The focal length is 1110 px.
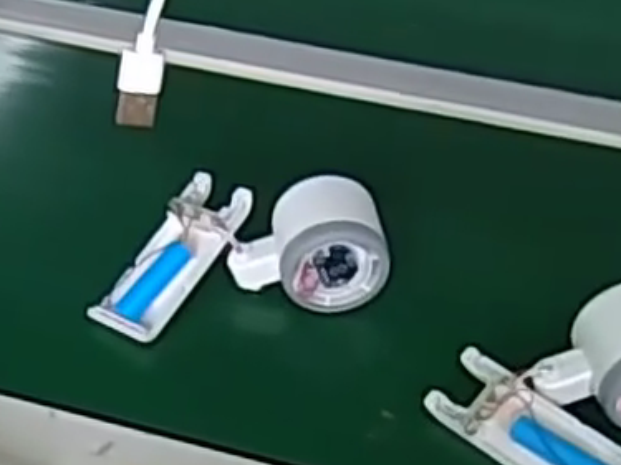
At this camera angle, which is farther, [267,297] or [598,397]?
[267,297]

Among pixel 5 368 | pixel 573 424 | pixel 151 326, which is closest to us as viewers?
pixel 573 424

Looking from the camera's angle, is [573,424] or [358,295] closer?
[573,424]

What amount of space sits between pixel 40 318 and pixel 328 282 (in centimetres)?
21.4

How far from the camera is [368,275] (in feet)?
1.954

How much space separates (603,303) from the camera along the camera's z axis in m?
0.549

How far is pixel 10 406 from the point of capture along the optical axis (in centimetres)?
55.3

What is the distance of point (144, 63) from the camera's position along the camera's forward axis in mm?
368

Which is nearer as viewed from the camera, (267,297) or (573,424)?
(573,424)

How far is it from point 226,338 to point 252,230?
0.206ft

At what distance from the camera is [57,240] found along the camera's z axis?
28.29 inches

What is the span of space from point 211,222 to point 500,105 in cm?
24.1

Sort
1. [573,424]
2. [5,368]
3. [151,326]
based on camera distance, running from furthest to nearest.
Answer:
[5,368]
[151,326]
[573,424]

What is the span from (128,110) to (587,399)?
28.7 cm

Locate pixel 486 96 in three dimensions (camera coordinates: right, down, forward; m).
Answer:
(0.118, -0.091, 0.744)

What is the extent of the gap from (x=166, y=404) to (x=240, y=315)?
65 millimetres

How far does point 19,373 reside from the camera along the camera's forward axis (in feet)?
2.261

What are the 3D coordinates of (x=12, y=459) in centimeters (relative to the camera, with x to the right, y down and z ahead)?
(-14.0, 10.7, 52.2)

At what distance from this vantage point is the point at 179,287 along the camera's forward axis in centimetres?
59.5

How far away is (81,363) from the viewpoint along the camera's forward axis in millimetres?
698

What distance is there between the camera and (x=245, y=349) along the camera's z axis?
0.624 metres

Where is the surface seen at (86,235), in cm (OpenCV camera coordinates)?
(-14.5, 0.2, 72.1)

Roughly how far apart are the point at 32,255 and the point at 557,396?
1.155ft
